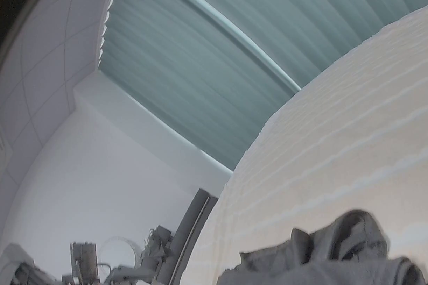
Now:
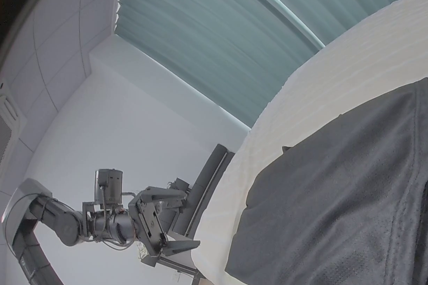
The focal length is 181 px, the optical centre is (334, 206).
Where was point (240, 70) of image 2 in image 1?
[219, 114]
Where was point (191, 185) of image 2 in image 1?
[174, 232]
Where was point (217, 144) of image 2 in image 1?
[198, 189]
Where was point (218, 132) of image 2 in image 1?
[200, 176]
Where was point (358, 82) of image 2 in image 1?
[324, 155]
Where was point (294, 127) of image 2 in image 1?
[261, 201]
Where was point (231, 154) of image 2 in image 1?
[214, 199]
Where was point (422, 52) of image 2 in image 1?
[395, 120]
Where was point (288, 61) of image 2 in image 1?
[265, 105]
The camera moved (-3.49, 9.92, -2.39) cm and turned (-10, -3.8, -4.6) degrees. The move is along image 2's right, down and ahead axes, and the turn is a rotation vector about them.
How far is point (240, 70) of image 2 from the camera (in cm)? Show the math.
Match in image 1: (219, 114)
Lens distortion: too large to triangulate
Depth by eye ≈ 147.3 cm
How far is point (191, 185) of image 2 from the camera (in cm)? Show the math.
Match in image 1: (174, 232)
Lens distortion: too large to triangulate
Depth by eye ≈ 181.2 cm
